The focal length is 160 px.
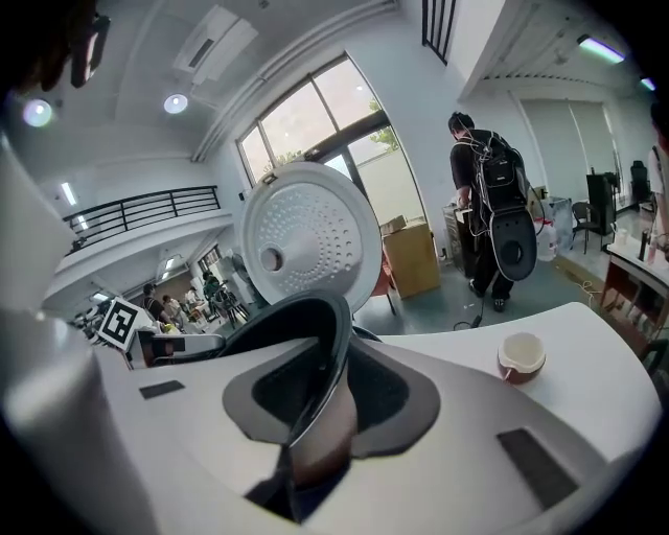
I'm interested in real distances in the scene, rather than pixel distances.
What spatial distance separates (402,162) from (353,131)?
1.061 meters

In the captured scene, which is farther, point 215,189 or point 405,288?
point 215,189

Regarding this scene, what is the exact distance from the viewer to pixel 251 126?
3.096 m

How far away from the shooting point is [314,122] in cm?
257.7

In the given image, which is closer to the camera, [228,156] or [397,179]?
[397,179]

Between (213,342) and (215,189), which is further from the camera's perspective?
(215,189)

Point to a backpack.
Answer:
(491, 208)

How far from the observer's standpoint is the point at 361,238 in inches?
8.56

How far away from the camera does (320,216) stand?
232 millimetres

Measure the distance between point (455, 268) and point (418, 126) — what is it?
218.0 centimetres

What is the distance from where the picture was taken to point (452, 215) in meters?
1.522

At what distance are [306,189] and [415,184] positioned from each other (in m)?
2.863

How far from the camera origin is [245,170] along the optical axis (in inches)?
139.97

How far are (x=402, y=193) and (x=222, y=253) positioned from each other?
5.711m

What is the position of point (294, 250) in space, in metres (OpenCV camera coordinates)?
(-0.068, -0.022, 0.263)

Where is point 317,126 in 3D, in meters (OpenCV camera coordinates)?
(-0.350, -2.730, 2.594)

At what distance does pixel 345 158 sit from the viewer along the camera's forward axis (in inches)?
105.14

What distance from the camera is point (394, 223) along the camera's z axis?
156.3 cm
